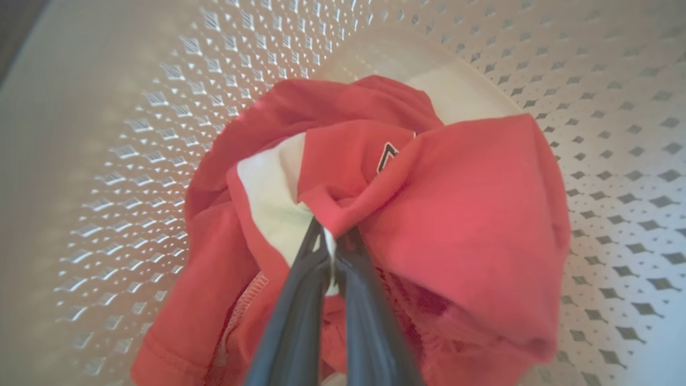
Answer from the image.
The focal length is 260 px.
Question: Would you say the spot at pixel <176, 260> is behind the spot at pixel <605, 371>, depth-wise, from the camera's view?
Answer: yes

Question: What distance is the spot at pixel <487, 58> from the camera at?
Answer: approx. 15.2 cm

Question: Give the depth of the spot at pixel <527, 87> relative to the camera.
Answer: approx. 15.1 cm

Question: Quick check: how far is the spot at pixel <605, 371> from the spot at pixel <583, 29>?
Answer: approx. 14.9 cm

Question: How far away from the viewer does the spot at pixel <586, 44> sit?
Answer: approx. 11.1 cm

